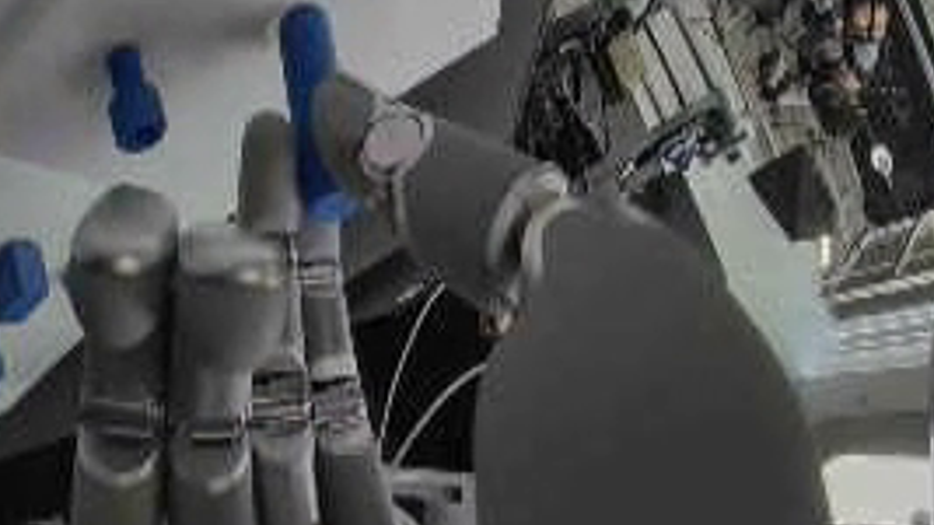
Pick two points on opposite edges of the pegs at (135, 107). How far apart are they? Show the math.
Physical size ≈ 2.4 cm
Edges: (121, 43), (145, 152)
Apparent size = √((145 - 121)² + (152 - 43)²) = 112 px
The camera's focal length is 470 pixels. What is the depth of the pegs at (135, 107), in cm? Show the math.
Depth = focal length × physical size / apparent size = 470 × 2.4 / 112 = 10.1 cm
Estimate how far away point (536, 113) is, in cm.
125.7
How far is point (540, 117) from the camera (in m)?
1.263
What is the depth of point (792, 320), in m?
2.864
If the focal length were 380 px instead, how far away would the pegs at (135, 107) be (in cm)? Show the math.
Depth = focal length × physical size / apparent size = 380 × 2.4 / 112 = 8.1 cm
